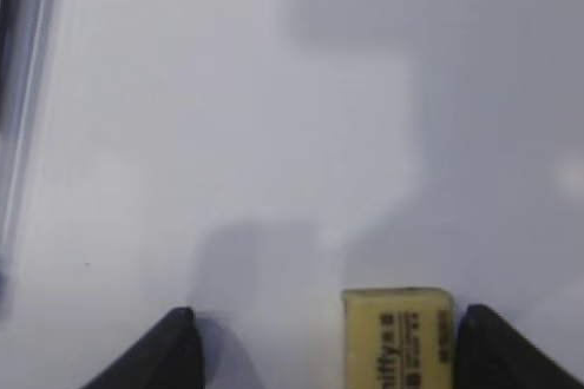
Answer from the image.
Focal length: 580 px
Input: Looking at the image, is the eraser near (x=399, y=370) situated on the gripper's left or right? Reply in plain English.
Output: Aligning the TCP with the eraser near (x=399, y=370) requires a shift to the right.
